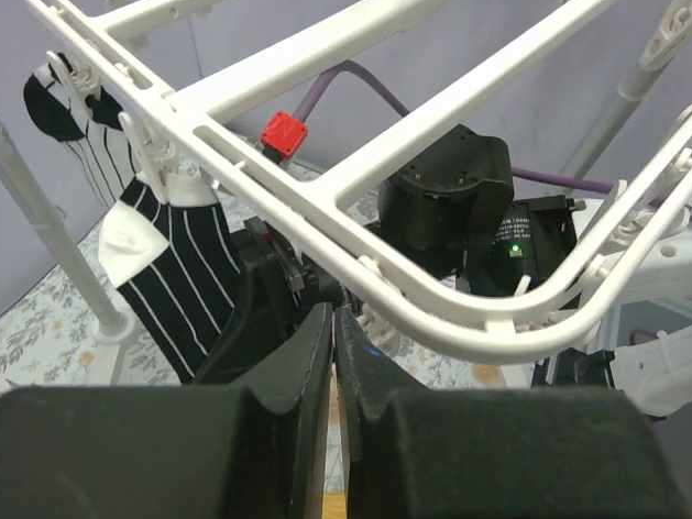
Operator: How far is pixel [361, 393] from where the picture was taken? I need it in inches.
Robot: Around 3 inches
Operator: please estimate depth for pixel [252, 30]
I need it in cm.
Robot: Around 68 centimeters
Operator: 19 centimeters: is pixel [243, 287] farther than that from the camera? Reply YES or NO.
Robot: YES
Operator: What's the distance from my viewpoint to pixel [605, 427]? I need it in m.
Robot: Around 0.03 meters
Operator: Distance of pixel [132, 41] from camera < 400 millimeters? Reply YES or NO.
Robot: YES
